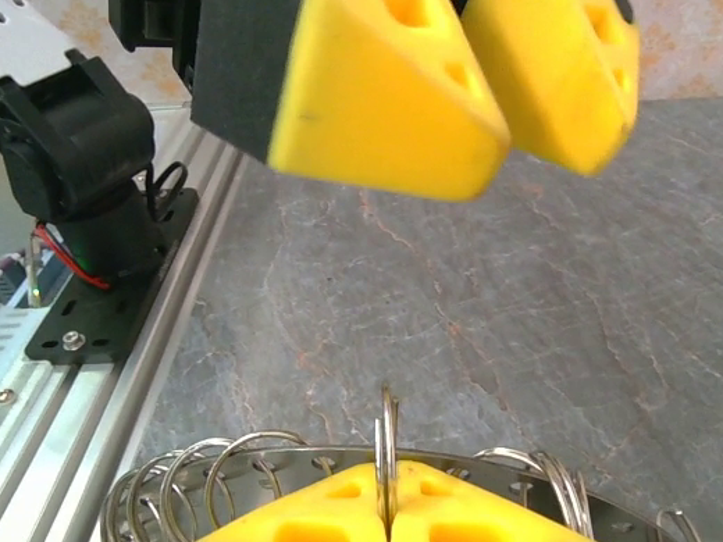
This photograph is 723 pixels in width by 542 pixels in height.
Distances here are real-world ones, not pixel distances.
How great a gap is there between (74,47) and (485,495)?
14.93 inches

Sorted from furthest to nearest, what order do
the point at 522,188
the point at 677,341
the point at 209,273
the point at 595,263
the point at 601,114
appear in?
the point at 522,188
the point at 209,273
the point at 595,263
the point at 677,341
the point at 601,114

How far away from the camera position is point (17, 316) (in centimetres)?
41.6

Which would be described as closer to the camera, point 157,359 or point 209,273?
point 157,359

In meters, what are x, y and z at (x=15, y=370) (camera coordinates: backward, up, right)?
(-0.373, -0.067, -0.230)

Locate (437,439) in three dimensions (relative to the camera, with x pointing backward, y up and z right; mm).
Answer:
(-297, -94, 42)

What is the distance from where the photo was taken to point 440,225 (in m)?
0.447

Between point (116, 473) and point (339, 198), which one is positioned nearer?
point (116, 473)

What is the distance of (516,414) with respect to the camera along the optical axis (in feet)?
0.998

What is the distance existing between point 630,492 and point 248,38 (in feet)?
0.899

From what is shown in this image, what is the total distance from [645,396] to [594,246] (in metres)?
0.141

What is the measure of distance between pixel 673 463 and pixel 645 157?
0.326 meters

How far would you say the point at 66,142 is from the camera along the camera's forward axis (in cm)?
33.4

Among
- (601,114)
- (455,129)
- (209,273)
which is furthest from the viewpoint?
(209,273)

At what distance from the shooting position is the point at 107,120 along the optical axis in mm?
352

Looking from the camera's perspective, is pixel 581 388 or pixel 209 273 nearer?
pixel 581 388

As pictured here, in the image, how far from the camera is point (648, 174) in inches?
18.71

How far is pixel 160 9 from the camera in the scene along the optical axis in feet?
0.432

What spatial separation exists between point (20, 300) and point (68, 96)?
0.176 metres

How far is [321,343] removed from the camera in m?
0.362

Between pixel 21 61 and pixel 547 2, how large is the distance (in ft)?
1.062

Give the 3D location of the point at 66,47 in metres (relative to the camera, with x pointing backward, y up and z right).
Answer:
(-0.348, 0.137, -0.182)

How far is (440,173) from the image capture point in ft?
0.299
